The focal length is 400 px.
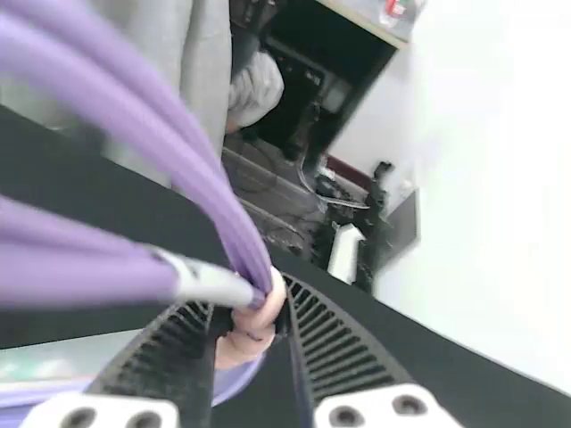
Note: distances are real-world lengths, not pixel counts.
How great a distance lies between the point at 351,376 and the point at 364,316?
1.274ft

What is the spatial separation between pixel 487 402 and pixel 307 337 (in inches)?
17.98

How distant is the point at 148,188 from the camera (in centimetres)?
44.6

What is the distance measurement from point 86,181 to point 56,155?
0.139 feet

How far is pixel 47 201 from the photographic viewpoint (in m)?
0.393

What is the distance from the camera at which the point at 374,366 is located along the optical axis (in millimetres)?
86

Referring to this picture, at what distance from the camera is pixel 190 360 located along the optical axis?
89 mm

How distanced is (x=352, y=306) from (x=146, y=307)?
0.730ft

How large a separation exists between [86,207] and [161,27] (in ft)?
0.833

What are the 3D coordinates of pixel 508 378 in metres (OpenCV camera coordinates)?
(0.271, 0.202, 0.482)

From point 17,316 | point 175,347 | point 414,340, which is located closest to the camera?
point 175,347

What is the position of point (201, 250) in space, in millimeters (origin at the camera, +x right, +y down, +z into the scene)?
(-84, 44, 427)

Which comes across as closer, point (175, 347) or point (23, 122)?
point (175, 347)

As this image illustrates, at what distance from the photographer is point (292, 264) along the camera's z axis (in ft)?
1.514

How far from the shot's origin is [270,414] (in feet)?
1.173

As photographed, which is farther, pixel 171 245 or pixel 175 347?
pixel 171 245

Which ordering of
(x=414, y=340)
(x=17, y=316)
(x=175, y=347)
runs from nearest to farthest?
(x=175, y=347)
(x=17, y=316)
(x=414, y=340)

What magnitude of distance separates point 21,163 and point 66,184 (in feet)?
0.150

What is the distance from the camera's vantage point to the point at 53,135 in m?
0.436

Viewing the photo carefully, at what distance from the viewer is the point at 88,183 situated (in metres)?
0.422

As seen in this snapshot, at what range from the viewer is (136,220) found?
1.374 feet

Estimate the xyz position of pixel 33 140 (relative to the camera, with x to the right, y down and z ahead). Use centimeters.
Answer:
(-25.7, -7.1, 42.4)
